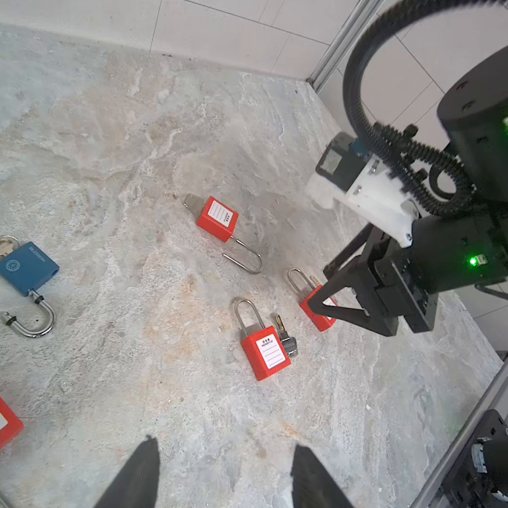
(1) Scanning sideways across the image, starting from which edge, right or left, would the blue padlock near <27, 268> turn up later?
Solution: right
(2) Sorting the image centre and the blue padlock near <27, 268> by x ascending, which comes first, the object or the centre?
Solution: the object
